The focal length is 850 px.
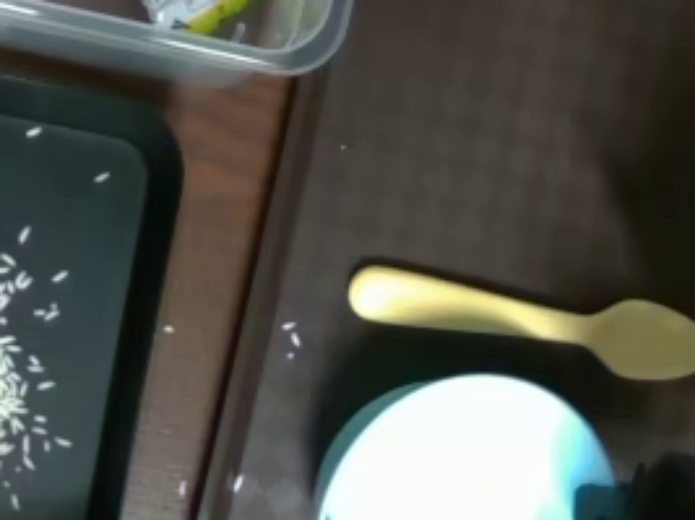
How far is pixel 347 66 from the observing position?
0.35 m

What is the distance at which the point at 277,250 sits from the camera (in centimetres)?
34.5

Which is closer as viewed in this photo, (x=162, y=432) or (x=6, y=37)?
(x=6, y=37)

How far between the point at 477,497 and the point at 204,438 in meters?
0.12

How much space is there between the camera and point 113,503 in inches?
12.84

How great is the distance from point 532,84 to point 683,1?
3.37 inches

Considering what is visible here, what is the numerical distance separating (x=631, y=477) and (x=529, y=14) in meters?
0.21

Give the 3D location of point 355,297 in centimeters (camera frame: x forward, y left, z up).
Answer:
(35.2, -0.2, -1.5)

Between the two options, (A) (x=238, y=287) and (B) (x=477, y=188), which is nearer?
(A) (x=238, y=287)

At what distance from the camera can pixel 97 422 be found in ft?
1.07

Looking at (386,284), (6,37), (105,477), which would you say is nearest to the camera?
(6,37)

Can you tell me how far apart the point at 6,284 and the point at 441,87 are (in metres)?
0.20

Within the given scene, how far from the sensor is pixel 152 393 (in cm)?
33.3

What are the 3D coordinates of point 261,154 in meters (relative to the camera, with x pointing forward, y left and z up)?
(0.344, 0.036, 0.043)

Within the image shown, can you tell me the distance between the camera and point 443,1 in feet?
1.19

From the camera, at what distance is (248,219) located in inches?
13.49

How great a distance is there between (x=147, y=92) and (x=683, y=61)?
242 millimetres

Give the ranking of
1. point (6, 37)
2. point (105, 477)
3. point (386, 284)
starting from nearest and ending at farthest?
1. point (6, 37)
2. point (105, 477)
3. point (386, 284)

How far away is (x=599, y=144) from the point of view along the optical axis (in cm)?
38.6

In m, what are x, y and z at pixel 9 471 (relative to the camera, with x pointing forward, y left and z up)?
(0.316, 0.130, -0.081)

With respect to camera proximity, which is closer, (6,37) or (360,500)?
(6,37)

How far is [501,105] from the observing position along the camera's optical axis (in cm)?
37.2

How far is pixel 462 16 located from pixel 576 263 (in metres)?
0.12
